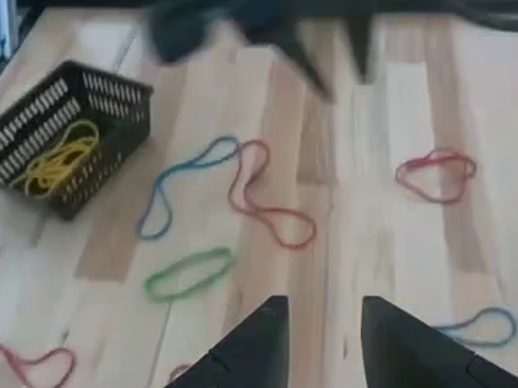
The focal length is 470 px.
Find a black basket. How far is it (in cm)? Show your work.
Position in the image: (82, 93)
Edges: (10, 189), (117, 75)
Apparent span = sqrt((117 - 10)^2 + (189 - 75)^2) = 156 px
Actual span ≈ 15.0 cm
Depth = focal length * actual span / apparent span = 470 * 15.0 / 156 = 45.2 cm
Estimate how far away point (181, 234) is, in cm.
40.9
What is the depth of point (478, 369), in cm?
7.0
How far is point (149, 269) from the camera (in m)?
0.391
